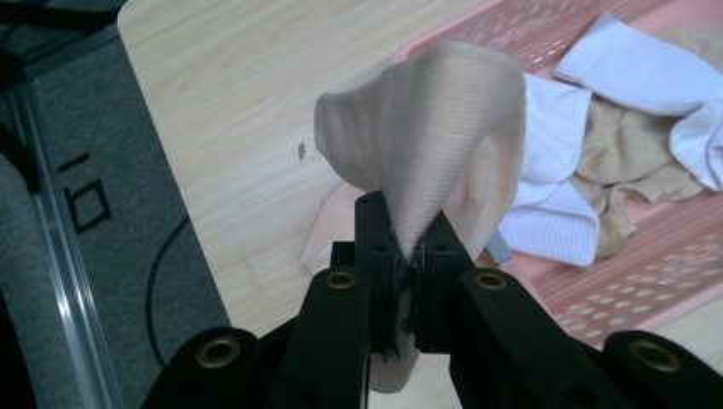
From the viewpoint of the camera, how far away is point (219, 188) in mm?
318

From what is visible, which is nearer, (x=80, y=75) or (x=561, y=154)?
(x=561, y=154)

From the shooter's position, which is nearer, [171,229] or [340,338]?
[340,338]

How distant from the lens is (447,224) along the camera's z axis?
0.098 metres

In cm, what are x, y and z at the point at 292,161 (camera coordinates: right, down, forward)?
(-5.9, -3.7, 31.6)

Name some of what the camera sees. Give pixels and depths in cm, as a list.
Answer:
- beige sock [435, 128]: 8.8 cm
- pink basket [682, 256]: 24.6 cm

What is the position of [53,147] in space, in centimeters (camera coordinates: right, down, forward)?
(-89.4, -16.7, 106.6)

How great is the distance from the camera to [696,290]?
0.644ft

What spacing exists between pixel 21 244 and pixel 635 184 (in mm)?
1375

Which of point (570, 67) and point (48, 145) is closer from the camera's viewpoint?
point (570, 67)

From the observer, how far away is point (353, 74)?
12.70 inches

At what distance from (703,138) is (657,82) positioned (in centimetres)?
5.1

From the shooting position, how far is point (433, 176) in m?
0.091

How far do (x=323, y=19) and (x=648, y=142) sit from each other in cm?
28.0

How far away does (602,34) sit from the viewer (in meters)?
0.292

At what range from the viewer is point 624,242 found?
26.9cm

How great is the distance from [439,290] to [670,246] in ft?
0.926

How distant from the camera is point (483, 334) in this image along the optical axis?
2.47 inches
